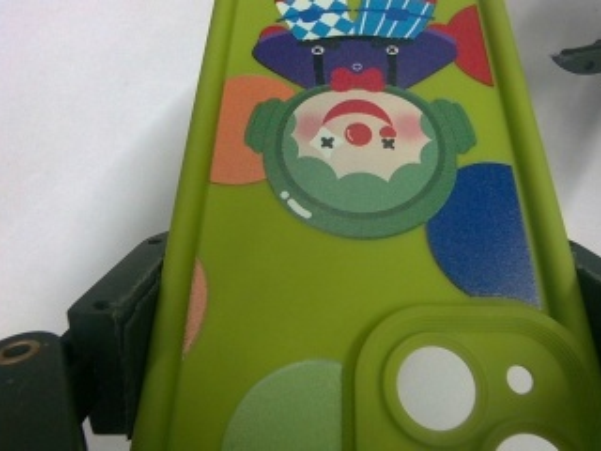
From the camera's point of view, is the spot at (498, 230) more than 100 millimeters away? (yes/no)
no
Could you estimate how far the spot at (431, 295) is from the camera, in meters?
0.065 meters
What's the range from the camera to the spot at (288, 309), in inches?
2.6 inches
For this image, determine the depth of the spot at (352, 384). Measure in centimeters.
6.0 centimeters
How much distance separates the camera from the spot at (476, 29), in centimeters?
8.7 centimeters
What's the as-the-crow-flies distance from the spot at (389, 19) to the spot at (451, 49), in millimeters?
16 millimeters
